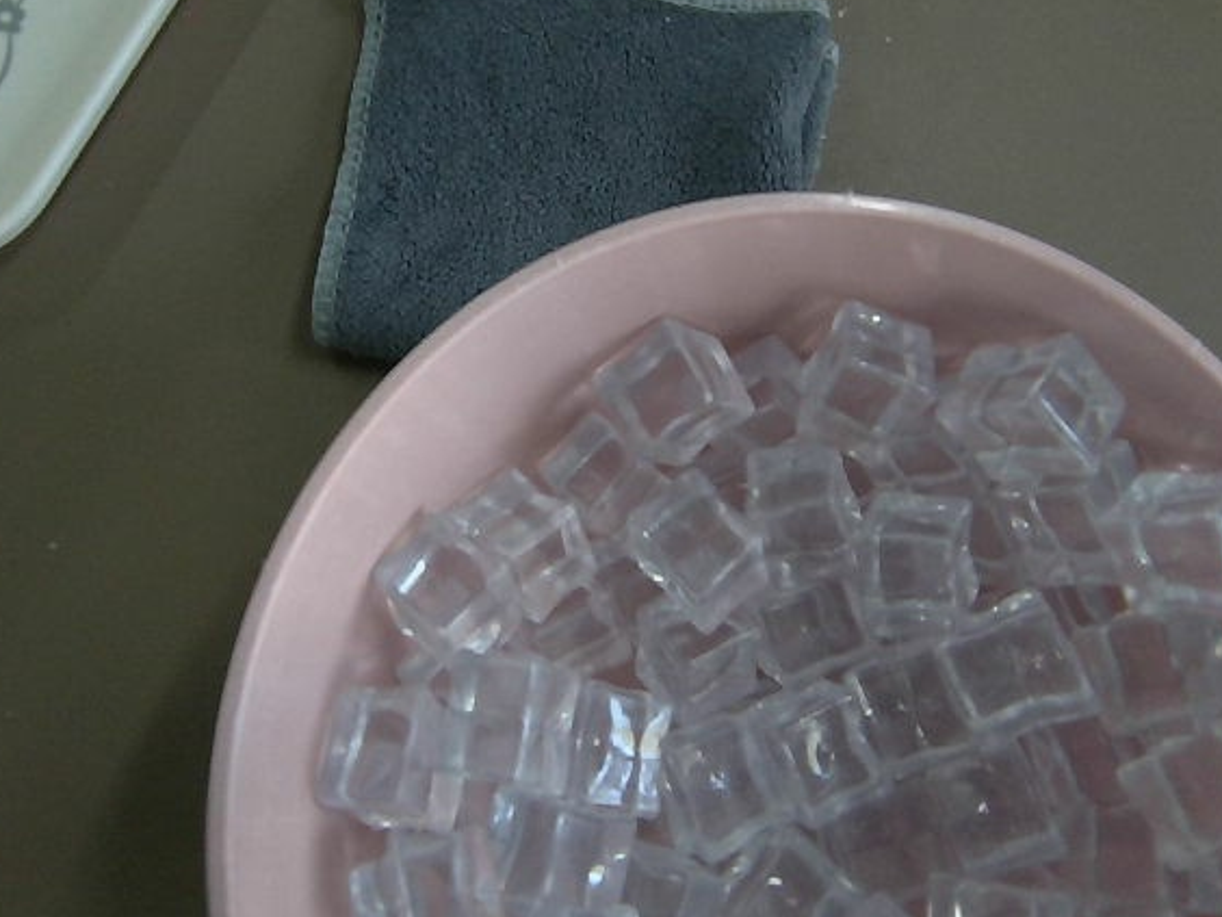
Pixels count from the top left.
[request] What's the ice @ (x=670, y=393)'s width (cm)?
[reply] Probably around 2.8 centimeters.
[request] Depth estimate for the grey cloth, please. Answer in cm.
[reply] Depth: 27.0 centimeters.
